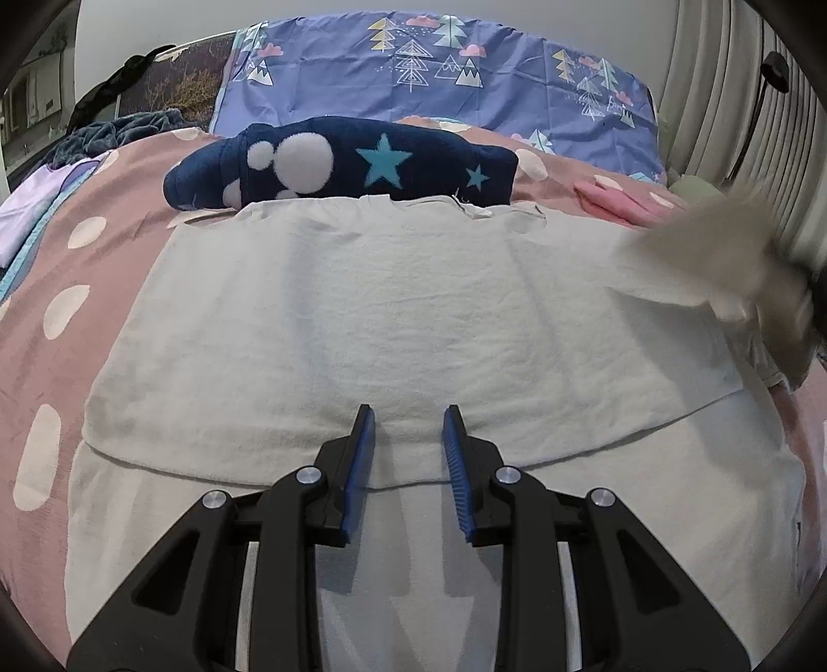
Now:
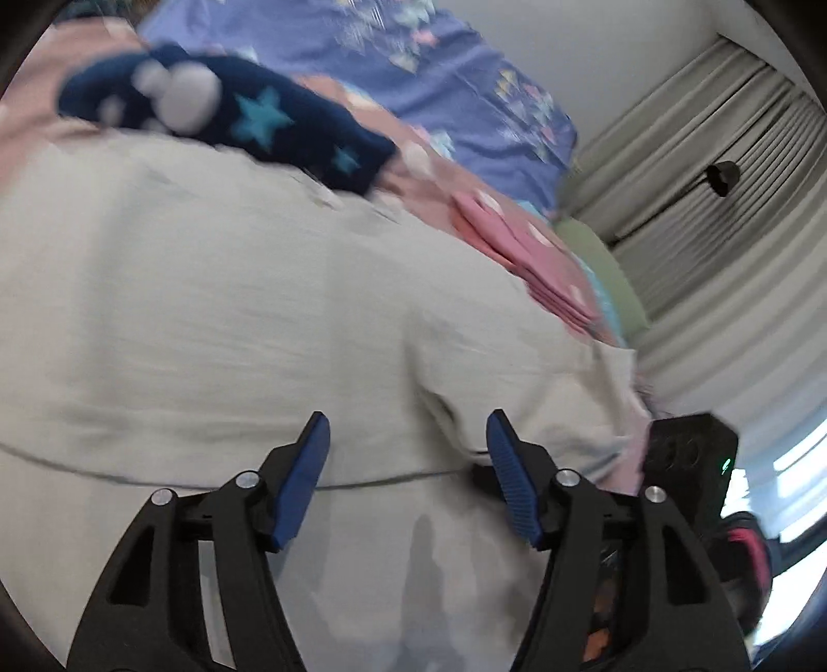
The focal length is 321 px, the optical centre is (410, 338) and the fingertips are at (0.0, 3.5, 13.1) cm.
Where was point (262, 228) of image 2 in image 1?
[431, 247]
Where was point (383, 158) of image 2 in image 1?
[513, 167]
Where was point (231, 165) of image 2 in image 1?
[379, 203]
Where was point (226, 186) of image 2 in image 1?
[384, 221]
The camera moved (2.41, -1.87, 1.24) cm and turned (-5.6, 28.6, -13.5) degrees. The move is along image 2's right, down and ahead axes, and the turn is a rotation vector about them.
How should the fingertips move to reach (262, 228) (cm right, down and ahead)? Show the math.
In image 1: (431, 247)
Lens distortion: too large to triangulate
Depth ≈ 16.9 cm
Right of the camera ≈ -8.8 cm
Down from the camera ≈ -6.6 cm
Offset = (right, down, depth) - fingertips = (-8.8, -6.6, 16.9) - (0.0, 3.5, 13.1) = (-8.8, -10.1, 3.8) cm
Would closing now pinch that exact spot? no
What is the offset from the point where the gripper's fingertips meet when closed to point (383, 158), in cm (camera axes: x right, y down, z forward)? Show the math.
In image 1: (513, 167)
Lens distortion: too large to triangulate
Depth ≈ 28.8 cm
Right of the camera ≈ -2.7 cm
Down from the camera ≈ -18.2 cm
Offset = (right, down, depth) - fingertips = (-2.7, -18.2, 28.8) - (0.0, 3.5, 13.1) = (-2.7, -21.7, 15.7) cm
Would closing now pinch that exact spot? no
